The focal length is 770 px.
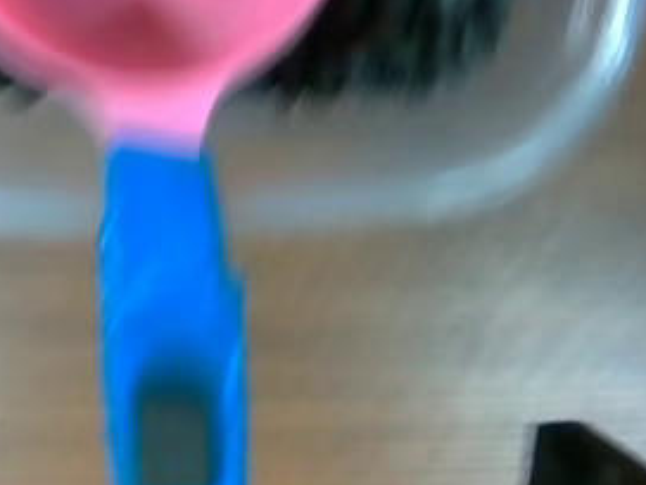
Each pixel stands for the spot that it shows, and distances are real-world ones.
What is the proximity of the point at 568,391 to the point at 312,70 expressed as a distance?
0.16 metres

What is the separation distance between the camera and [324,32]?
163 millimetres

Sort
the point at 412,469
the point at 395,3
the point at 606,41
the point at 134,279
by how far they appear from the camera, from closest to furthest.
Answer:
the point at 134,279 → the point at 395,3 → the point at 606,41 → the point at 412,469

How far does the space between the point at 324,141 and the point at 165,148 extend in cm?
8.6

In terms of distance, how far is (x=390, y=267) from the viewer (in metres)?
0.24

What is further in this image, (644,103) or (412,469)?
(412,469)

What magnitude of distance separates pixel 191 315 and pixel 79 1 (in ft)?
0.20

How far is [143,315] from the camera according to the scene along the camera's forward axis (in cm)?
13.8

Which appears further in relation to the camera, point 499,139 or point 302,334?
point 302,334

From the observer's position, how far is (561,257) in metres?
0.24

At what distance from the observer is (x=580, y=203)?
23.6 centimetres

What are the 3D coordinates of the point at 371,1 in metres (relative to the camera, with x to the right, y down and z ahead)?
(0.010, -0.052, 0.162)

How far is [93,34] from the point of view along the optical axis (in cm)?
13.7

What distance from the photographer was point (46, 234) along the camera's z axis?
220 mm

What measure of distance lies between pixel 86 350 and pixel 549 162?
15.1 centimetres

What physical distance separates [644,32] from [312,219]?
0.11m

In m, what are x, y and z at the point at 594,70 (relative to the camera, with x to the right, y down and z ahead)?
(0.076, -0.049, 0.219)

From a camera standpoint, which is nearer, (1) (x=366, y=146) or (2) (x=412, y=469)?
(1) (x=366, y=146)

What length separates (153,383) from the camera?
14.0cm

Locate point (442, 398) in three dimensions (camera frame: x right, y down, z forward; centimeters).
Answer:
(3.9, 5.0, 26.2)

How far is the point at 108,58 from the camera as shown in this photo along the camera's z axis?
136mm

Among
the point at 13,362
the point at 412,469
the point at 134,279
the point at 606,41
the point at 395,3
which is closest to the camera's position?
the point at 134,279
